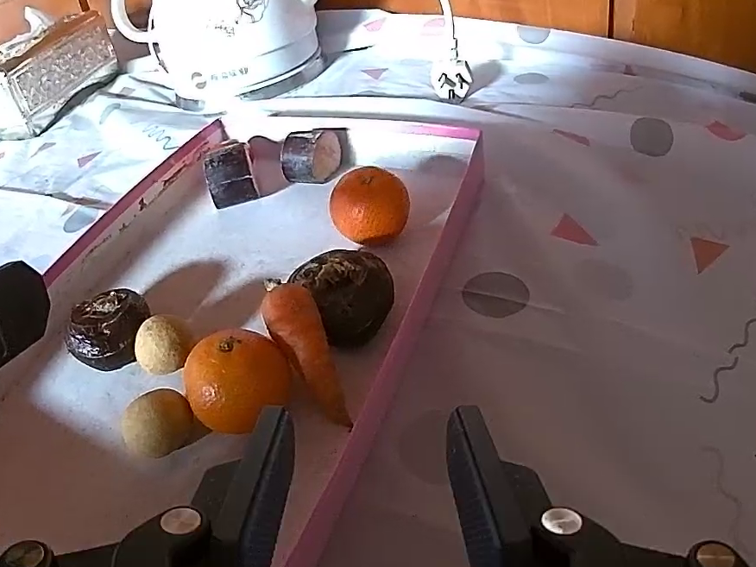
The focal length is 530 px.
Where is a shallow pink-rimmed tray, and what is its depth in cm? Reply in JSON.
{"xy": [433, 271], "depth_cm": 21.7}
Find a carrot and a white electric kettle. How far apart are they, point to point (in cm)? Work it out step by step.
Carrot: at (308, 349), depth ≈ 18.8 cm
White electric kettle: at (239, 8), depth ≈ 38.3 cm
Gap across the image ≈ 25.8 cm
Depth gap = 38.3 - 18.8 = 19.5 cm
Total distance = √(gap across the image² + depth gap²) = √(25.8² + 19.5²) = 32.3 cm
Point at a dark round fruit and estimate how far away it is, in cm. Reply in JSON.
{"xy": [347, 292], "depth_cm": 20.7}
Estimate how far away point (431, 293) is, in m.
0.22
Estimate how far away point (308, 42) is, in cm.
44.8
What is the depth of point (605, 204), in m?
0.28
